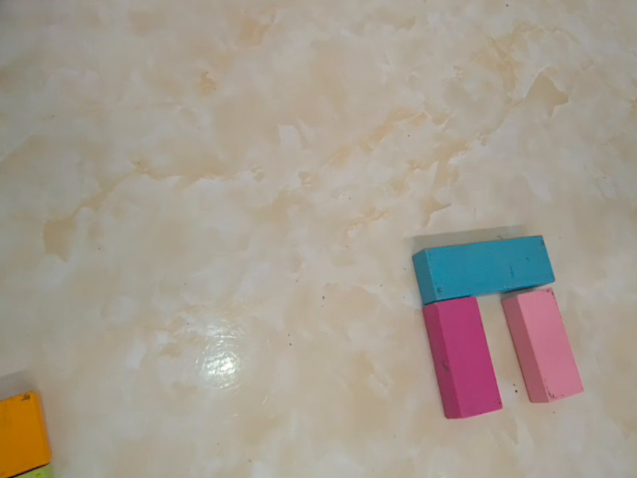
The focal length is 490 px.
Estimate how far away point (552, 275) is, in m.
0.30
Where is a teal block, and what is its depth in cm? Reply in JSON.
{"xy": [491, 266], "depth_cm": 29.1}
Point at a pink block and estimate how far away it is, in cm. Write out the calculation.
Pixel: (467, 381)
Edge pixels: (434, 363), (488, 351)
Size in the image = sqrt((488 - 434)**2 + (363 - 351)**2) = 55 px
Actual size ~ 3.2 cm
Depth = focal length * actual size / size in the image = 490 * 3.2 / 55 = 28.5 cm
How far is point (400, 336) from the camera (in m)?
0.28
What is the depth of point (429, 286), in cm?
27.8
